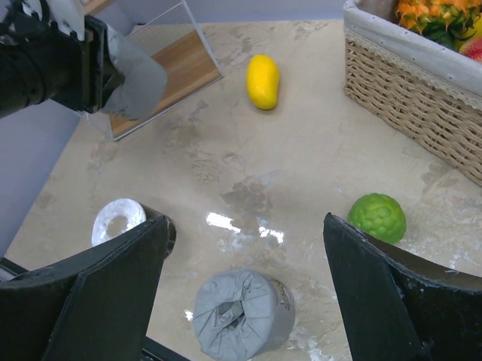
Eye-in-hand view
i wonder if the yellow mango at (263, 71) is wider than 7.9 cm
No
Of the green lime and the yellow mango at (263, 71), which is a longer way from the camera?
The yellow mango
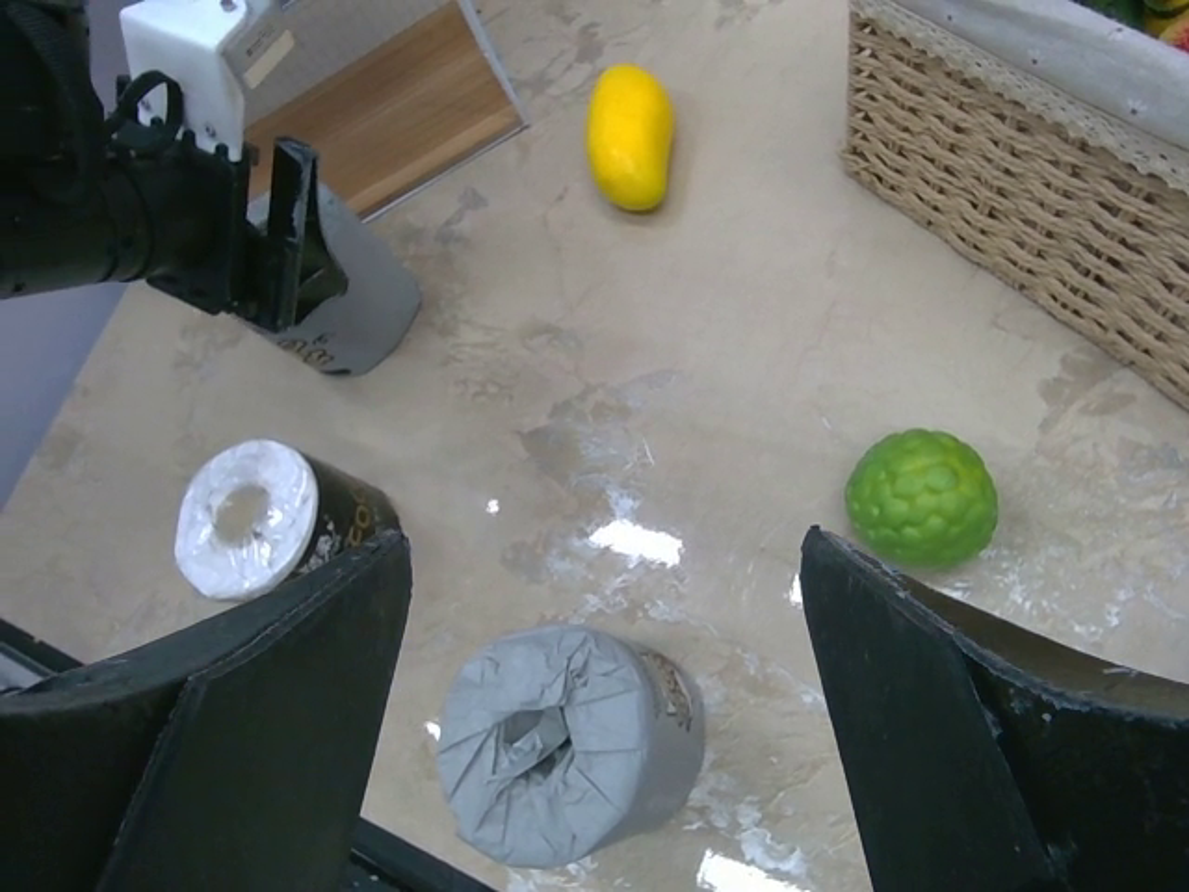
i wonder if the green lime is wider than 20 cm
No
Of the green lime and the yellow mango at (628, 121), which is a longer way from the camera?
The yellow mango
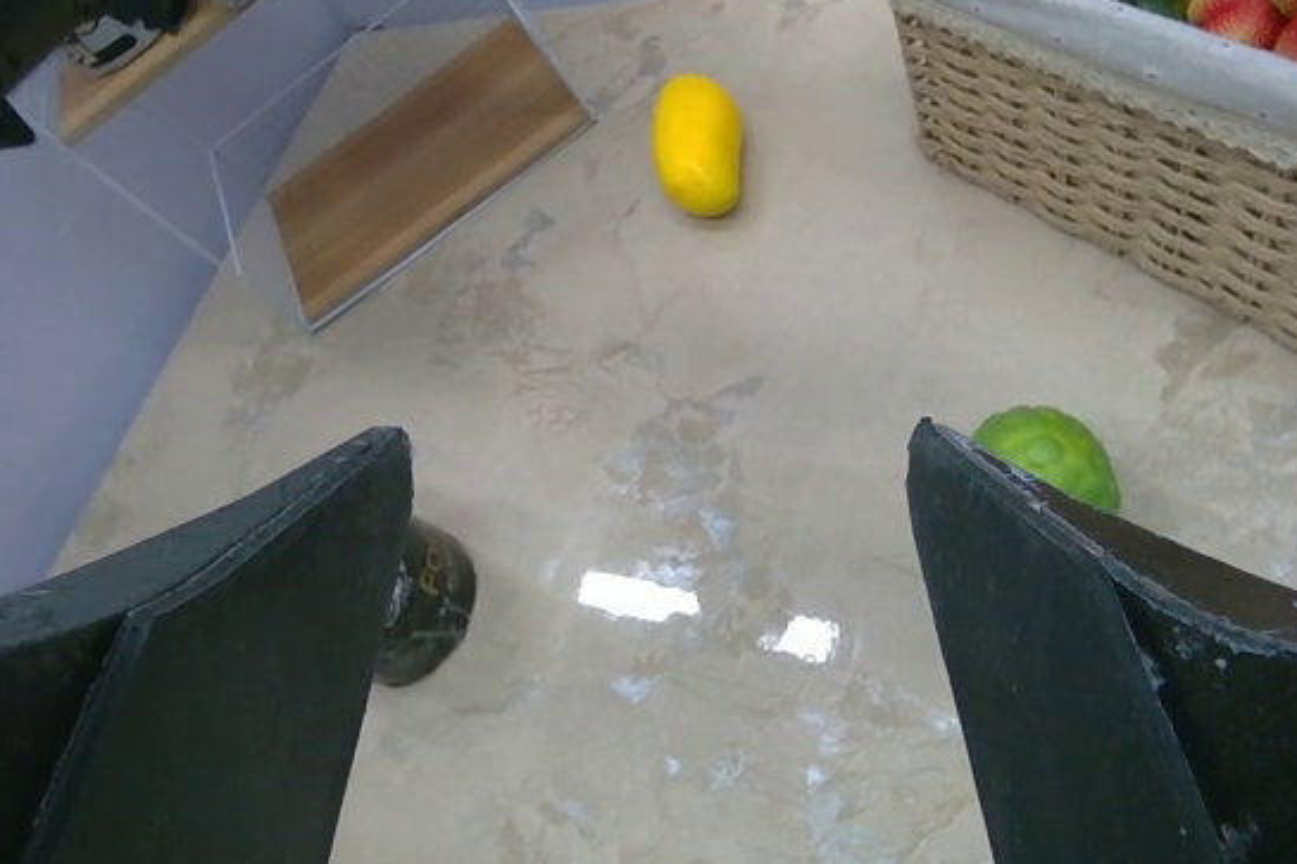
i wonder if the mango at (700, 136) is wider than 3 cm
Yes
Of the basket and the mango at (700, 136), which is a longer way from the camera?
The mango
